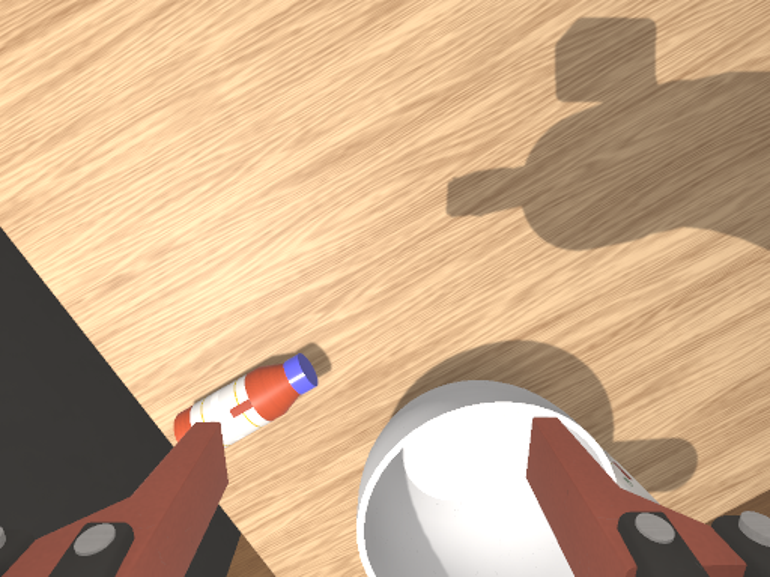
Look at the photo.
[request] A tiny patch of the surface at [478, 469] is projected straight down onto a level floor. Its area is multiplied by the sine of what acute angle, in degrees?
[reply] 90
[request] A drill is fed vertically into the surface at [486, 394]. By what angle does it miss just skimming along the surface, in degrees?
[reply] 3
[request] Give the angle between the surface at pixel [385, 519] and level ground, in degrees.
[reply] 65
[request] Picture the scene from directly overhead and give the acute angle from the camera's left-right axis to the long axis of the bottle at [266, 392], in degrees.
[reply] 30
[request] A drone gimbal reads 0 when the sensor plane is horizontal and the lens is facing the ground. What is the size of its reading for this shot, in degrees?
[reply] 13
